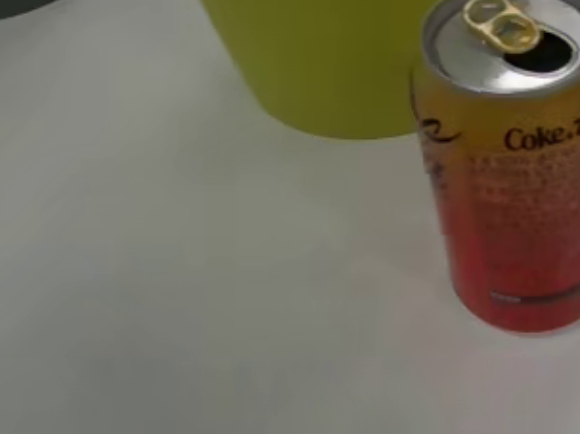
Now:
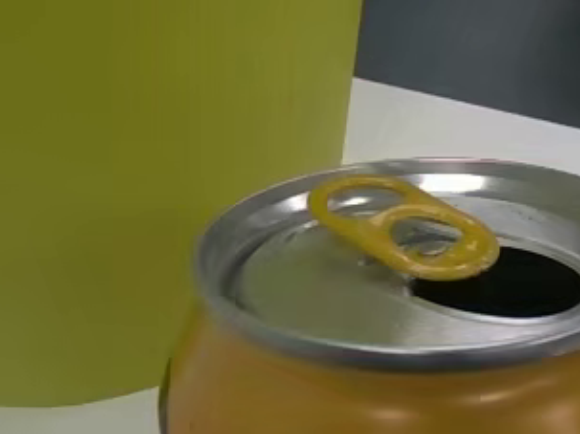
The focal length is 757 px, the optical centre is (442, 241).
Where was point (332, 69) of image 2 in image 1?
out of view
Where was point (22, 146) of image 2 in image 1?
out of view
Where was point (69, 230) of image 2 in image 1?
[374, 21]
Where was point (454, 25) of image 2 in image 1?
out of view
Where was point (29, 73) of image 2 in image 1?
out of view
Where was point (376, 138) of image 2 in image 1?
out of view
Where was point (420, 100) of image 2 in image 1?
out of view
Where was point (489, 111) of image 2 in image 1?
out of view
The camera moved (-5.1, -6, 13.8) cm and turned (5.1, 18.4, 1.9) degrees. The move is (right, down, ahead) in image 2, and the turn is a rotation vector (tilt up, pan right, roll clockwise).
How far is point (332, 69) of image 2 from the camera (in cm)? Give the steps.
Match in image 1: out of view, so can't triangulate
Estimated depth ≈ 18.9 cm
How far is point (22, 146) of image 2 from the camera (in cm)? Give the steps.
Match in image 1: out of view, so can't triangulate
Estimated depth ≈ 14.2 cm
